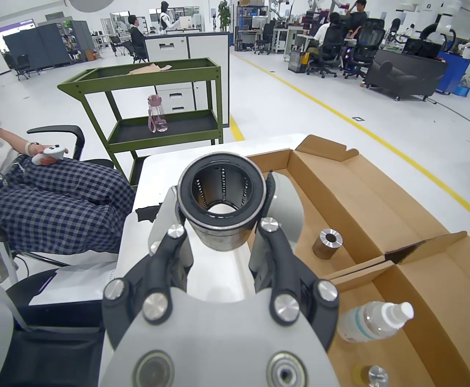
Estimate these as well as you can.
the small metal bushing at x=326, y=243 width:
3.9 centimeters
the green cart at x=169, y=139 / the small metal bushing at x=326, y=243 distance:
91.3 centimeters
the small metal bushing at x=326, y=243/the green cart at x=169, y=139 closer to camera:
the small metal bushing
